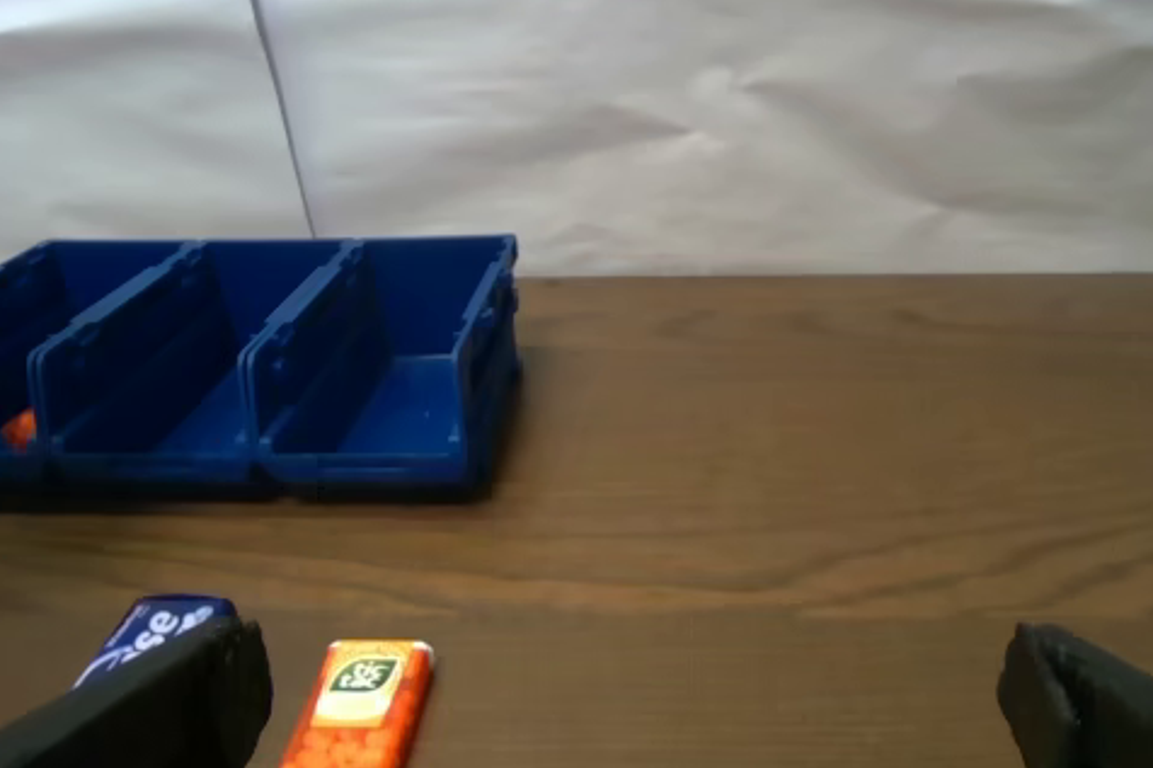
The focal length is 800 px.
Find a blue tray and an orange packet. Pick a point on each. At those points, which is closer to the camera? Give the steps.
Blue tray: pixel (299, 362), depth ≈ 38.9 cm
Orange packet: pixel (347, 749), depth ≈ 25.7 cm
Compare the depths: 25.7 < 38.9
Closer: orange packet
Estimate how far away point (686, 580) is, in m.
0.34
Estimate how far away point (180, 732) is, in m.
0.08
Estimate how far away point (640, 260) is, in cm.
60.1
